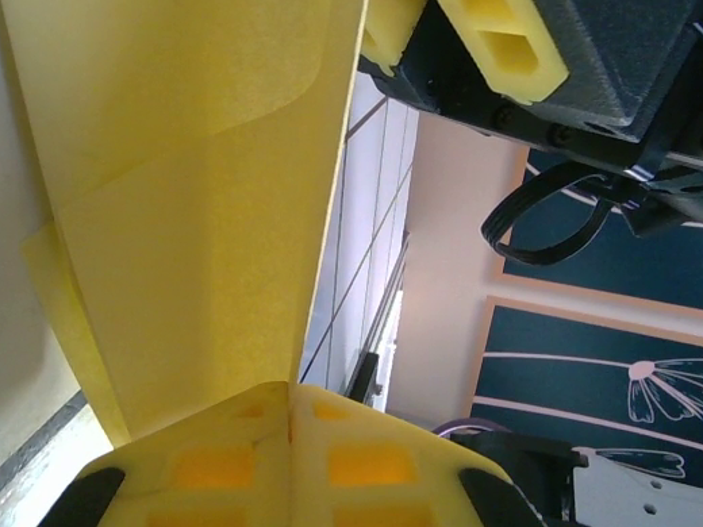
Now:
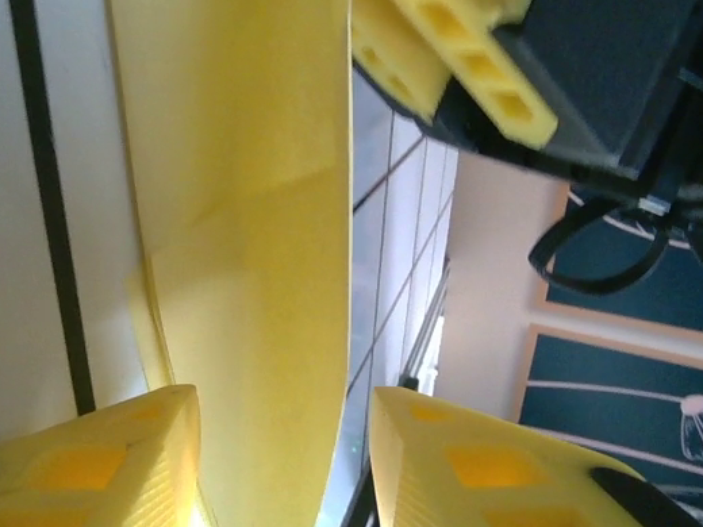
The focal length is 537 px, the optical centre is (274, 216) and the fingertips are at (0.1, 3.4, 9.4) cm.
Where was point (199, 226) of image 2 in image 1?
[126, 174]
